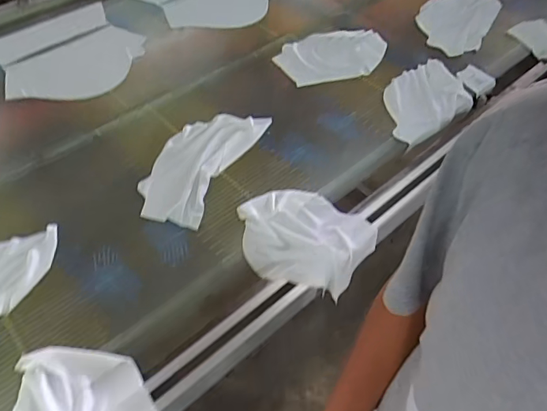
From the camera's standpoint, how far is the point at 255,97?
3.766ft

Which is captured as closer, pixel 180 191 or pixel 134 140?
pixel 180 191

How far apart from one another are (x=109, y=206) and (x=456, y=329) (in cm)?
82.1

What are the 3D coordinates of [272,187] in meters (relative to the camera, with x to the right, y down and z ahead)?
(-0.003, -0.038, 0.995)

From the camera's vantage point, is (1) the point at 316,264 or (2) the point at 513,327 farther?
(1) the point at 316,264

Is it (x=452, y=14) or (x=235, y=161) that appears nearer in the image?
(x=235, y=161)

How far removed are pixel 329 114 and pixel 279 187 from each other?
10.95 inches

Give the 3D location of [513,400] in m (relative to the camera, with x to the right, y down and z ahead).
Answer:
(0.134, 0.109, 0.257)

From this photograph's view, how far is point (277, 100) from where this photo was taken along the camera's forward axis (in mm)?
1159

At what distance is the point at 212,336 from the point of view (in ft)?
2.46

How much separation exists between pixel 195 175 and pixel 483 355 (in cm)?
80.1

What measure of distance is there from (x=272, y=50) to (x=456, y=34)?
573mm

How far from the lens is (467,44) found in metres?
1.37

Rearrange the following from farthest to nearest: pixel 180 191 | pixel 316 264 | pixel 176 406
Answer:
pixel 180 191, pixel 316 264, pixel 176 406

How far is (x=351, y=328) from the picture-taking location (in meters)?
1.58

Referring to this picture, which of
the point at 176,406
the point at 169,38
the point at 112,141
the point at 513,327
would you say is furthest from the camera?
the point at 169,38

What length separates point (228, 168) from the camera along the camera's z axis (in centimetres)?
102.1

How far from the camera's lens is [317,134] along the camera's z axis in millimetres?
1111

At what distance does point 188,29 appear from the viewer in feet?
4.32

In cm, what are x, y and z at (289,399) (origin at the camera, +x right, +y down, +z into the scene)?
(5.1, 60.1, 142.4)

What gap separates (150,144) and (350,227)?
528 mm

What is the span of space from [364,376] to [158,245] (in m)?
0.52

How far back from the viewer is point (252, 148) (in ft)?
3.49
